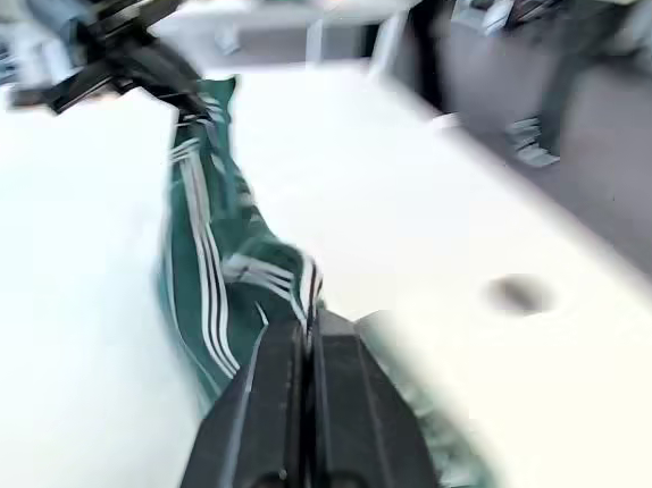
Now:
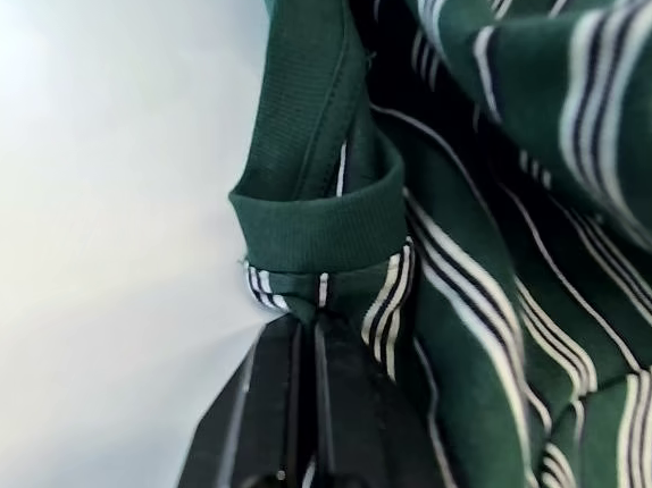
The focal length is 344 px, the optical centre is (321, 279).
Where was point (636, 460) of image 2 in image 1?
out of view
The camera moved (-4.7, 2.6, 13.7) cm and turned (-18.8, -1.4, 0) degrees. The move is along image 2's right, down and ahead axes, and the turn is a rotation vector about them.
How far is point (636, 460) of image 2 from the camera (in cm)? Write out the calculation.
In image 1: out of view, so can't triangulate
Depth by eye: about 9.5 cm
